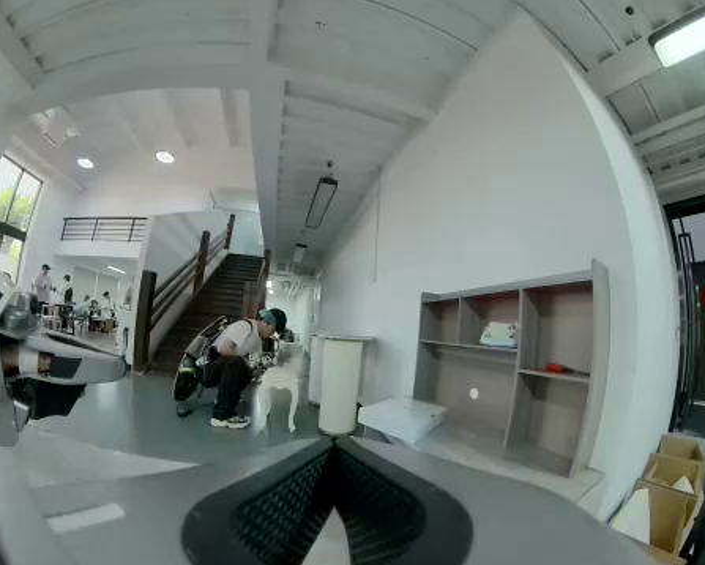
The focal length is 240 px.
[request] Looking at this photo, is pixel [494, 445] or pixel [398, 390] farther from where the picture was taken?
[reply] pixel [398, 390]
[request] Compute the depth of pixel [396, 373] in camera coordinates.
[reply] 1.68 m
[request] What distance separates the folder at [404, 417] from the camera?
[reply] 0.77 m
[request] depth from camera for pixel [325, 201]
[reply] 2.70 m
[request] camera to pixel [357, 359] longer than camera to pixel [350, 136]?
[reply] no
[request] how far apart pixel [350, 136] and pixel [398, 390]
[reply] 2.28 m
[request] How far is it from the folder at [404, 417] over to pixel [396, 373]?
[reply] 0.94 m
